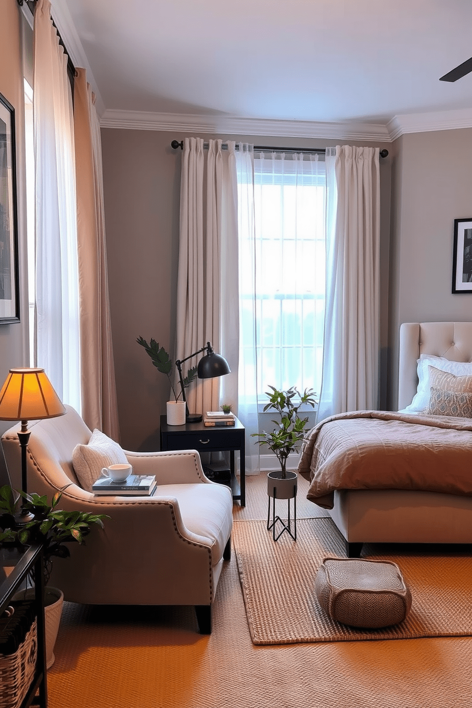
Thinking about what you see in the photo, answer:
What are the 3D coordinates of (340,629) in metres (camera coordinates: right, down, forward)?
(0.42, 1.11, 2.30)

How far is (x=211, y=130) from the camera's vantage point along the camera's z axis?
4438 millimetres

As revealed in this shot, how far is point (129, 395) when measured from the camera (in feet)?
14.6

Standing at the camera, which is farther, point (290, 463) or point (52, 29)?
point (290, 463)

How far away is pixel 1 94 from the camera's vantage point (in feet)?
6.98

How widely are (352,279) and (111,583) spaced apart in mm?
3102

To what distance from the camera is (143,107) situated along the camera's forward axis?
422 cm

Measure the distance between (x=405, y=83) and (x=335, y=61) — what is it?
61 centimetres

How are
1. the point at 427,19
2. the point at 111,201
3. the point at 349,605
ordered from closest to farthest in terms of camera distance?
1. the point at 349,605
2. the point at 427,19
3. the point at 111,201

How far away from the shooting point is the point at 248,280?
453cm

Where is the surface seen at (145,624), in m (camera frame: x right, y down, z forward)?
(-0.37, 1.12, 2.37)

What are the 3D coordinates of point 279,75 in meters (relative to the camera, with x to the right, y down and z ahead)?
(0.28, -1.77, 3.64)

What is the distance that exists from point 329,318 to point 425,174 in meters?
1.35

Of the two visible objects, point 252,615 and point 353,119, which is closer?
point 252,615

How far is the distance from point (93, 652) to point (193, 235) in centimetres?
297

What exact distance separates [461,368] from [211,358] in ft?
5.70

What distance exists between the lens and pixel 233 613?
246cm

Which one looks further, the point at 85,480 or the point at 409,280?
the point at 409,280

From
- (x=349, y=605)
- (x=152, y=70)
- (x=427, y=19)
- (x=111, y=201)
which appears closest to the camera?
(x=349, y=605)

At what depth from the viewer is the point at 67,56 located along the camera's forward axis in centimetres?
296

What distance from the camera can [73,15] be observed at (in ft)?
9.57

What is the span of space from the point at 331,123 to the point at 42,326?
10.1 ft

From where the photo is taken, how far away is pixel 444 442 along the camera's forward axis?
2.93 m
